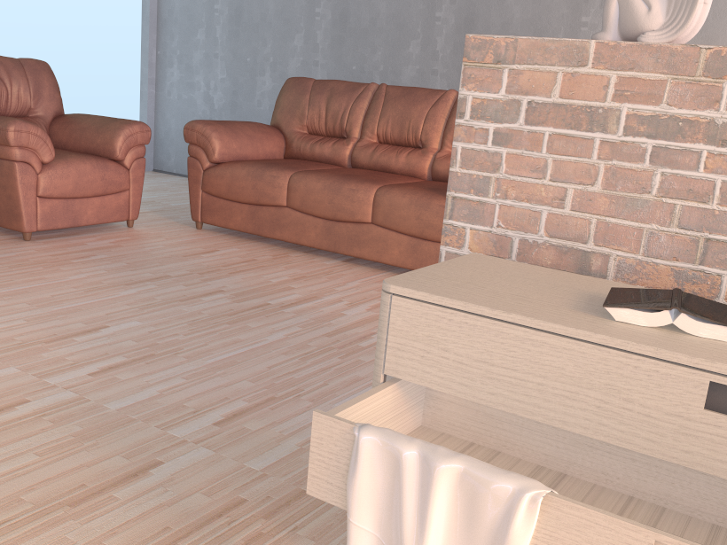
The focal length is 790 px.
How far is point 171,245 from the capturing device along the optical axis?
4.29 meters

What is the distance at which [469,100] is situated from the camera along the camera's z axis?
1.69 meters

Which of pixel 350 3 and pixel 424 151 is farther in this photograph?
pixel 350 3

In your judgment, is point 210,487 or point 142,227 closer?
point 210,487

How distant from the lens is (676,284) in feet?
4.99

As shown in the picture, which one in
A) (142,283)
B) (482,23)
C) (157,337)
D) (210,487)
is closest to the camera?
(210,487)

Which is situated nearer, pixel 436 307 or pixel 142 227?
pixel 436 307

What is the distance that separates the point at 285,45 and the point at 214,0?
33.4 inches

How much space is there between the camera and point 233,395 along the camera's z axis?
2351 mm

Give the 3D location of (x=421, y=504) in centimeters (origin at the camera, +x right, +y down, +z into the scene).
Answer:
(8, 32, 109)

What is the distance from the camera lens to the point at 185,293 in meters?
3.39

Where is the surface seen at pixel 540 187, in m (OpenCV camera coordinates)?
(0.37, -0.18, 1.64)

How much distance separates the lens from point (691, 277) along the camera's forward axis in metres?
1.50

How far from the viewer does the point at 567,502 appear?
38.9 inches

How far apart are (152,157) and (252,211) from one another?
3.18m

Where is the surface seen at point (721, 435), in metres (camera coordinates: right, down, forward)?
(0.49, 0.22, 1.08)

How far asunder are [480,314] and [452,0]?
475 cm

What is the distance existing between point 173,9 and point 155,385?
5389mm

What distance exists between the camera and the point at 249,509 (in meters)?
1.74

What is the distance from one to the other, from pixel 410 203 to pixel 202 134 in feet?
4.74

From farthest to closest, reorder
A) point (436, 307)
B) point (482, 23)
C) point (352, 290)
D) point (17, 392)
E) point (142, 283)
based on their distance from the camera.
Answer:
point (482, 23)
point (352, 290)
point (142, 283)
point (17, 392)
point (436, 307)

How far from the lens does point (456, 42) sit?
5584mm

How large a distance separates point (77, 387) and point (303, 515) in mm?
932
